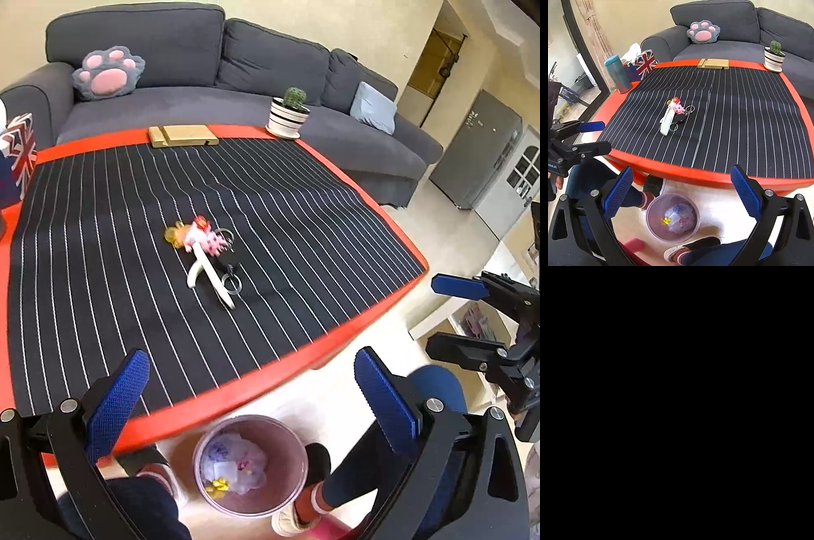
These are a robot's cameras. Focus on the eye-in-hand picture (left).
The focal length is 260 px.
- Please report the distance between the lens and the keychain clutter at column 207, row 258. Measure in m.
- About 0.239 meters
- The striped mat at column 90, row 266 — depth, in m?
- About 0.212 meters
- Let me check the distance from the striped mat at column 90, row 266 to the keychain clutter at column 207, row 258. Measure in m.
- About 0.124 meters
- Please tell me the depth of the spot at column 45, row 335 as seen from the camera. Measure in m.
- About 0.153 meters
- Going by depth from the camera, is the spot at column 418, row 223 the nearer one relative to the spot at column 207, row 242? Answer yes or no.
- No
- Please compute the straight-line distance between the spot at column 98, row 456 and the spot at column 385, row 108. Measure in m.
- About 1.941 meters
